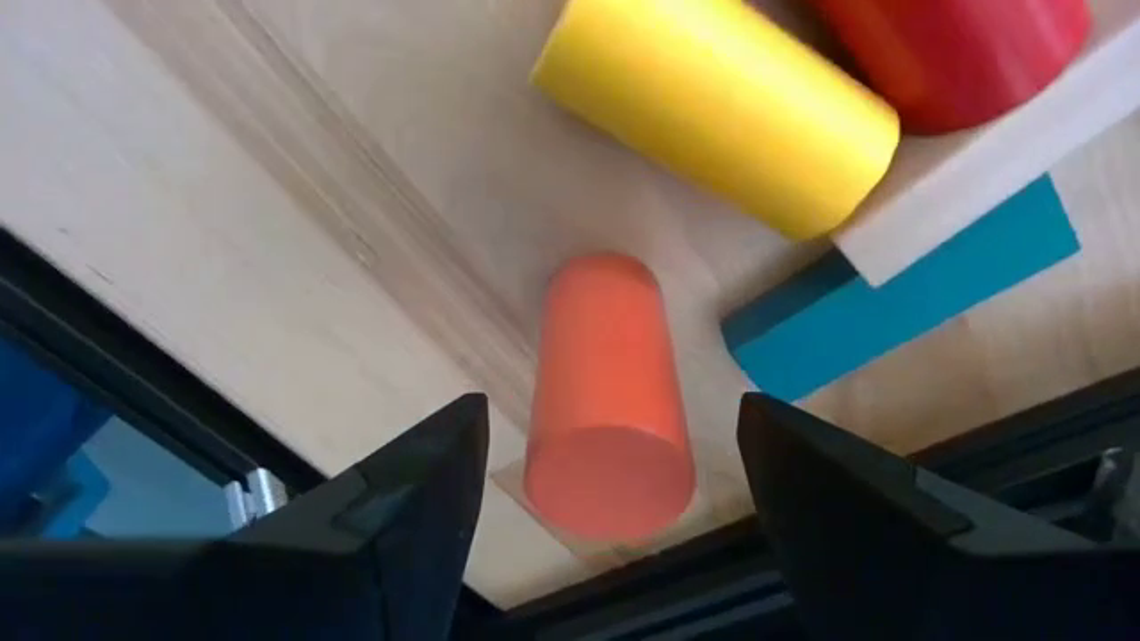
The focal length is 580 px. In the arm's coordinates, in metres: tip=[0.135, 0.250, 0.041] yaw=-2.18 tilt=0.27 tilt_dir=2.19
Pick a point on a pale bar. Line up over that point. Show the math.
Pale bar: at (998, 161)
Where the gripper would land: (623, 416)
Offset right in the picture ≈ 0.058 m
Offset up in the picture ≈ 0.045 m
Picture right, in the arm's axes = (cos(yaw), sin(yaw)) = (cos(-2.18), sin(-2.18)) = (-0.572, -0.820)
Picture up, in the arm's axes = (-sin(yaw), cos(yaw)) = (0.820, -0.572)
Move = offset right × picture right + offset up × picture up = 0.058 × (-0.572, -0.820) + 0.045 × (0.820, -0.572) = (0.004, -0.073) m
Goal = tip + move = (0.135, 0.250) + (0.004, -0.073) = (0.139, 0.177) m
Length of the move = √(0.004² + (-0.073)²) = 0.073 m
Already lined up (within 0.02 m)? 0.073 ≥ 0.02, so no
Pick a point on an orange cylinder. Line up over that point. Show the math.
Orange cylinder: at (606, 401)
Where the gripper would land: (623, 416)
Offset right in the picture ≈ -0.003 m
Offset up in the picture ≈ 0.013 m
Picture right, in the arm's axes = (cos(yaw), sin(yaw)) = (cos(-2.18), sin(-2.18)) = (-0.572, -0.820)
Picture up, in the arm's axes = (-sin(yaw), cos(yaw)) = (0.820, -0.572)
Move = offset right × picture right + offset up × picture up = -0.003 × (-0.572, -0.820) + 0.013 × (0.820, -0.572) = (0.012, -0.005) m
Goal = tip + move = (0.135, 0.250) + (0.012, -0.005) = (0.147, 0.245) m
Length of the move = √(0.012² + (-0.005)²) = 0.013 m
Already lined up (within 0.02 m)? 0.013 < 0.02, so yes
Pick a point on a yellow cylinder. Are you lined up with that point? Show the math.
Yellow cylinder: at (724, 89)
Where the gripper would land: (623, 416)
Offset right in the picture ≈ 0.012 m
Offset up in the picture ≈ 0.056 m
Picture right, in the arm's axes = (cos(yaw), sin(yaw)) = (cos(-2.18), sin(-2.18)) = (-0.572, -0.820)
Picture up, in the arm's axes = (-sin(yaw), cos(yaw)) = (0.820, -0.572)
Move = offset right × picture right + offset up × picture up = 0.012 × (-0.572, -0.820) + 0.056 × (0.820, -0.572) = (0.039, -0.042) m
Goal = tip + move = (0.135, 0.250) + (0.039, -0.042) = (0.174, 0.208) m
Length of the move = √(0.039² + (-0.042)²) = 0.057 m
Lined up (within 0.02 m)? 0.057 ≥ 0.02, so no
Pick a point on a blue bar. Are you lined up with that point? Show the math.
Blue bar: at (909, 292)
Where the gripper would land: (623, 416)
Offset right in the picture ≈ 0.059 m
Offset up in the picture ≈ 0.012 m
Picture right, in the arm's axes = (cos(yaw), sin(yaw)) = (cos(-2.18), sin(-2.18)) = (-0.572, -0.820)
Picture up, in the arm's axes = (-sin(yaw), cos(yaw)) = (0.820, -0.572)
Move = offset right × picture right + offset up × picture up = 0.059 × (-0.572, -0.820) + 0.012 × (0.820, -0.572) = (-0.024, -0.055) m
Goal = tip + move = (0.135, 0.250) + (-0.024, -0.055) = (0.111, 0.195) m
Length of the move = √((-0.024)² + (-0.055)²) = 0.060 m
Lined up (within 0.02 m)? 0.060 ≥ 0.02, so no
